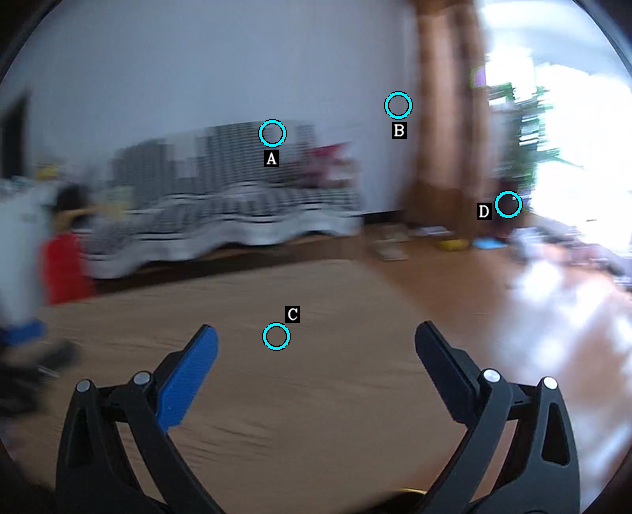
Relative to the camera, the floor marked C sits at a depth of 38 cm.
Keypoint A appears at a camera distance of 148 cm.
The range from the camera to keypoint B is 183 cm.
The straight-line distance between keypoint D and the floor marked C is 232 cm.
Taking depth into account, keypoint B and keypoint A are 125 cm apart.
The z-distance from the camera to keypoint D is 168 cm.
